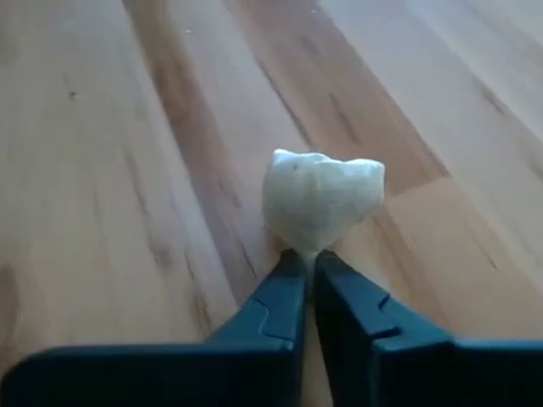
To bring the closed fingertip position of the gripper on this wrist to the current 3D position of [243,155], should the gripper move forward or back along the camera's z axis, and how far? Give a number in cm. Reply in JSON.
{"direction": "forward", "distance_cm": 2.3}

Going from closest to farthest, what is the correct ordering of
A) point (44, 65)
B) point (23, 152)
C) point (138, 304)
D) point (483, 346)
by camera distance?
1. point (483, 346)
2. point (138, 304)
3. point (23, 152)
4. point (44, 65)

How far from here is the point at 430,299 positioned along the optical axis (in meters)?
0.108

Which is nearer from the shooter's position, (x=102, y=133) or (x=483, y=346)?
(x=483, y=346)

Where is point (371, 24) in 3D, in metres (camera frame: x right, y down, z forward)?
(0.047, -0.084, 0.171)

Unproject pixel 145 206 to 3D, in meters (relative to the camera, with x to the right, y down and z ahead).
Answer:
(-0.041, 0.001, 0.121)

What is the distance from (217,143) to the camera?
0.135 metres

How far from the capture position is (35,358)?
35 mm

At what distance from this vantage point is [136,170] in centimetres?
12.8

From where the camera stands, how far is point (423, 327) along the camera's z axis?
0.062 m

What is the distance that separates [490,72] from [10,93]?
0.198 m

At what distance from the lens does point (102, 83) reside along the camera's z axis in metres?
0.147

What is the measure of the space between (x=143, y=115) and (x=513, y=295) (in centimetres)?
14.0

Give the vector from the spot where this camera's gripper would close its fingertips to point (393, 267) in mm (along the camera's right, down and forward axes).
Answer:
(25, 1, 4)

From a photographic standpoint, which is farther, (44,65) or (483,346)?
(44,65)

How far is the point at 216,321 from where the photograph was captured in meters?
0.104

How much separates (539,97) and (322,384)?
0.481 ft

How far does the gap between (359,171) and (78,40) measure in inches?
5.43

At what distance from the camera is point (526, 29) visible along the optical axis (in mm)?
174

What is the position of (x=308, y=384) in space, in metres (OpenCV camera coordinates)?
(0.010, 0.048, 0.097)

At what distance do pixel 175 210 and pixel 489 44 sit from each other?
160mm

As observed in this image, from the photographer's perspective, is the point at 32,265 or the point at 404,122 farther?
the point at 404,122

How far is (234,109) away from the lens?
143 millimetres

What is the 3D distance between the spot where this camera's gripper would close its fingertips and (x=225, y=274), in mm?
27

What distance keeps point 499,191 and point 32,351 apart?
15.4 centimetres

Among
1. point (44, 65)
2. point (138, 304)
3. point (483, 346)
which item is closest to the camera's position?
point (483, 346)

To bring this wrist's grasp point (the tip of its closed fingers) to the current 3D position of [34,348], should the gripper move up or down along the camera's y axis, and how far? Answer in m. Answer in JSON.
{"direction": "down", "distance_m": 0.020}
